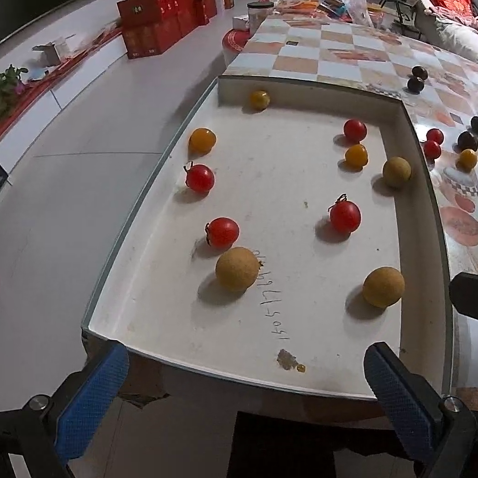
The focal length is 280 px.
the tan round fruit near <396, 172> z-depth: 0.201 m.
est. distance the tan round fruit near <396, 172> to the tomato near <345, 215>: 0.072 m.
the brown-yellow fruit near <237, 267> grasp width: 0.026 m.
